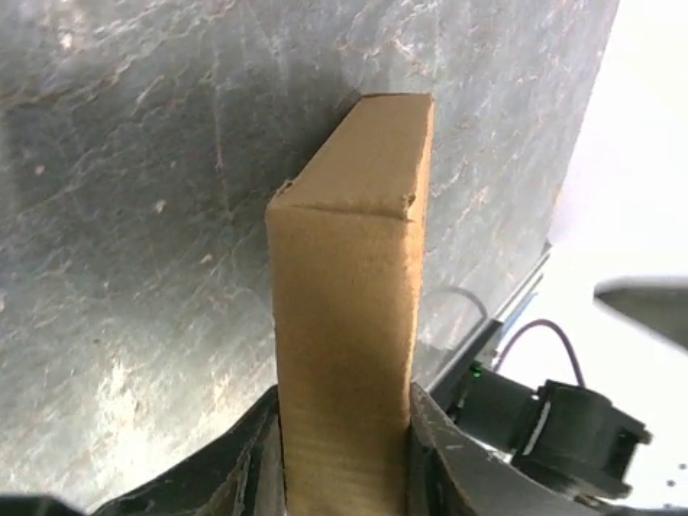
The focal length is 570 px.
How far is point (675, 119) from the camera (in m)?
0.600
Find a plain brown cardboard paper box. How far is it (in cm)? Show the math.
Location: (346, 225)
Edge pixels: (274, 309), (416, 320)
Size in the image = sqrt((416 - 274)^2 + (320 - 309)^2) = 142 px
Physical size ≈ 2.6 cm
Depth = focal length * physical size / size in the image = 570 * 2.6 / 142 = 10.4 cm
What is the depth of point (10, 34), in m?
0.100
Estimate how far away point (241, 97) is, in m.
0.155
